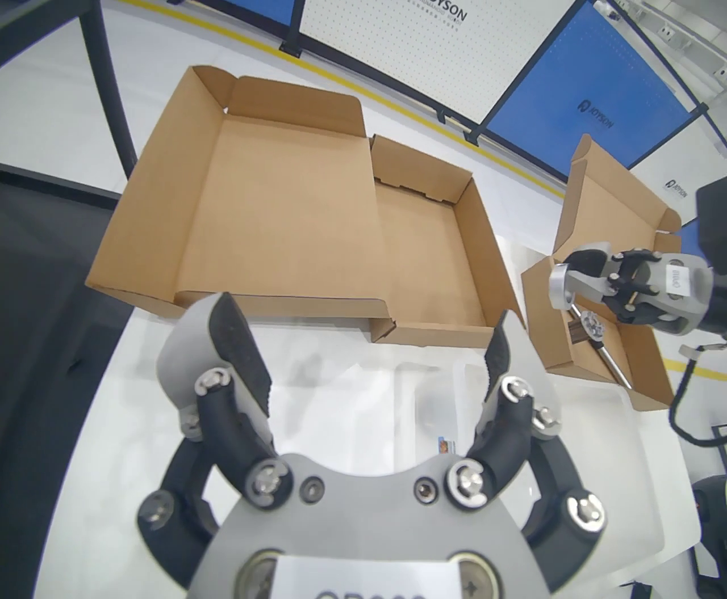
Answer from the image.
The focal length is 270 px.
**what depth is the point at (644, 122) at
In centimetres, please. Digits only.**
195.2

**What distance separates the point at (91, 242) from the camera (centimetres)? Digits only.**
45.1

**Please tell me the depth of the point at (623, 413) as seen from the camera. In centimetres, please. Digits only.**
48.8

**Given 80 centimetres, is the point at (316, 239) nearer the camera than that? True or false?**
true

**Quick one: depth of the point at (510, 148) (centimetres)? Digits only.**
230.5

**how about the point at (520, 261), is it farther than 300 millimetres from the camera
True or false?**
true

